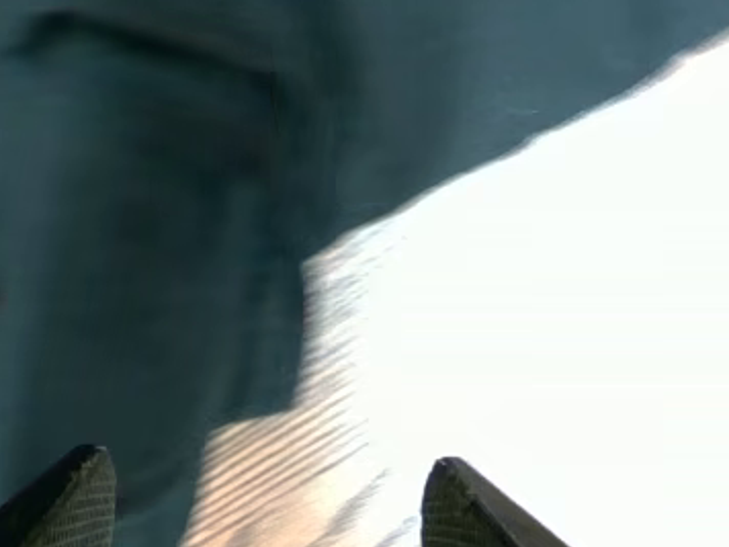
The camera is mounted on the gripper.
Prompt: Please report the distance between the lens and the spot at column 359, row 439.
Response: 0.197 meters

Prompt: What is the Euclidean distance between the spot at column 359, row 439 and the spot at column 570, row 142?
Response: 0.100 meters

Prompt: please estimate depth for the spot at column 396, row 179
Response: 0.171 meters

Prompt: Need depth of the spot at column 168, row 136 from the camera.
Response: 0.165 meters

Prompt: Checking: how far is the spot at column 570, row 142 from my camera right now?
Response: 0.170 meters

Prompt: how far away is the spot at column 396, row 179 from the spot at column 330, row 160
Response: 0.017 meters

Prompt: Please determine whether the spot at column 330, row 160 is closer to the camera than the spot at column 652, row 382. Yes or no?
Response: yes

